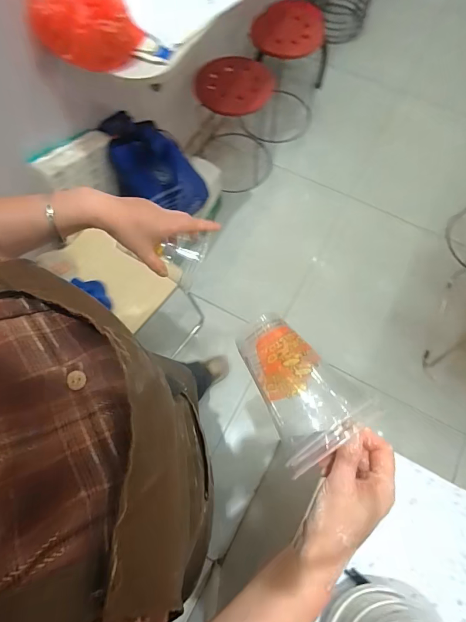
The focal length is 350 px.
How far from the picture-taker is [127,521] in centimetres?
17.8

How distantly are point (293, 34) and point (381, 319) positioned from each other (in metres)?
1.311

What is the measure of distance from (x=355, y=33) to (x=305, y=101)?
0.689 m

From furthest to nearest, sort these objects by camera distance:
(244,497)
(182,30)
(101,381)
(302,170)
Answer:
(302,170) > (244,497) > (182,30) > (101,381)

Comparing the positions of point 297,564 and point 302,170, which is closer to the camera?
point 297,564

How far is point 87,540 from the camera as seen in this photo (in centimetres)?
17.0

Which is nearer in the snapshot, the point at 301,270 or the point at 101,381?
the point at 101,381

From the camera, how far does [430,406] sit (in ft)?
4.428

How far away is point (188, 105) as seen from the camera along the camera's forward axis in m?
1.670

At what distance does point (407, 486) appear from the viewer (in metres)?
0.504

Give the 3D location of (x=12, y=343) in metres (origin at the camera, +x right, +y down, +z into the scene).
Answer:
(-0.133, 0.020, 0.213)

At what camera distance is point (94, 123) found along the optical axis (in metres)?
1.154

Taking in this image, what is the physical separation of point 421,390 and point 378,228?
750 mm

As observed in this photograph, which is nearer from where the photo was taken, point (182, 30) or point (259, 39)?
point (182, 30)

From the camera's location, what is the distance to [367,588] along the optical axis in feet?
1.377

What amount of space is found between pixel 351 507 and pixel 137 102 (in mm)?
1317

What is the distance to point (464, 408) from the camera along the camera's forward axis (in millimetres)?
1382

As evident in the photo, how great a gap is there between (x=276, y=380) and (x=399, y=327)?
135.1 cm

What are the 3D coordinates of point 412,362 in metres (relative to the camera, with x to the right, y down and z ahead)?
(0.718, 0.205, 1.416)

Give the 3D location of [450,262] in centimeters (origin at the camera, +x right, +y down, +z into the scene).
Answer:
(95.7, -21.3, 156.1)

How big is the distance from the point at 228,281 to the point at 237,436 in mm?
746

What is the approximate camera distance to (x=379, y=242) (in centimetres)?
165.0

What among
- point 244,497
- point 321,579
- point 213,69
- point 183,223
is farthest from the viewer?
point 213,69
